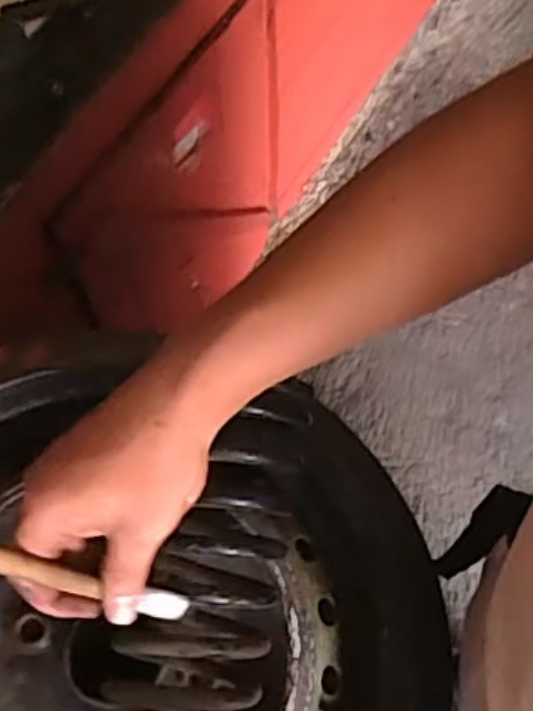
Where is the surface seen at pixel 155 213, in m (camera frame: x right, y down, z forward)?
(-0.141, -0.181, 1.112)

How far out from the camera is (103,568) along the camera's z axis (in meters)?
0.405

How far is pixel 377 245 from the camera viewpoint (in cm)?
38.9

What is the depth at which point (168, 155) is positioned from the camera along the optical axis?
109.5 centimetres

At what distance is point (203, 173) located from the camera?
47.30 inches

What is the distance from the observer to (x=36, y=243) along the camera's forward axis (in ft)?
3.197

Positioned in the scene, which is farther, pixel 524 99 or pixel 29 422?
pixel 29 422

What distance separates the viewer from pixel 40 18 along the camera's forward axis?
0.913 metres

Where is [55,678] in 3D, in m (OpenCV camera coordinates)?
(-0.136, 0.210, 0.546)

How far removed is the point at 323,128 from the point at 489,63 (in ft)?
1.555

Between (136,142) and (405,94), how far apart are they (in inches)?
36.52

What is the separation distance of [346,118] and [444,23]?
32.3 centimetres

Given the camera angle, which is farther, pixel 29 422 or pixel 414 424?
pixel 414 424

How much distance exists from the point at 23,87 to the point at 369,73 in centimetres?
104.8

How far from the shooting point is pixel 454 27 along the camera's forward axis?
1819 millimetres

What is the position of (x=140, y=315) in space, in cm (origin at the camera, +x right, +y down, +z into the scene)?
(-16.6, -5.2, 114.5)

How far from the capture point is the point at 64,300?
102.9 centimetres

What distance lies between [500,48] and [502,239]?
5.540 feet

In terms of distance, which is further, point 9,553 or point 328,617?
point 328,617

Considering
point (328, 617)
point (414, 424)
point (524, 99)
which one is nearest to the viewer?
point (524, 99)

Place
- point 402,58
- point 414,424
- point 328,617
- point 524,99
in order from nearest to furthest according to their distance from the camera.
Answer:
point 524,99
point 328,617
point 414,424
point 402,58

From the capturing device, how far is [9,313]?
0.994 metres

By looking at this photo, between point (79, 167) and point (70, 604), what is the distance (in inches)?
25.63
